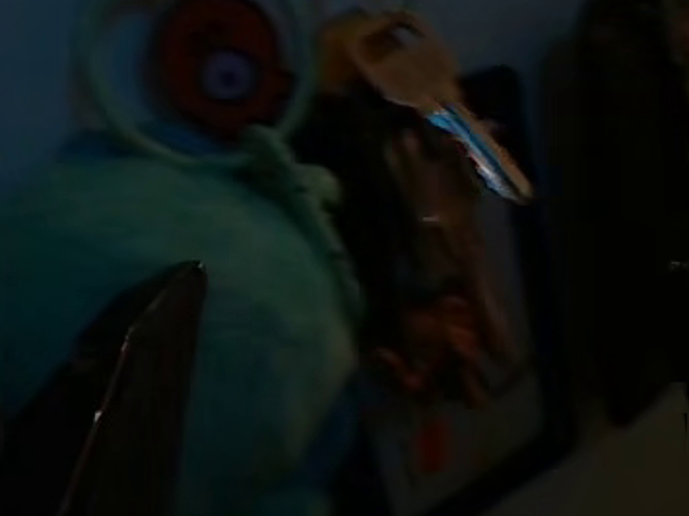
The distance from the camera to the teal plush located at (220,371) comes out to 5 inches.
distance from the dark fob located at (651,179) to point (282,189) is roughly 4 inches
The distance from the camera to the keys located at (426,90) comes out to 7 inches.
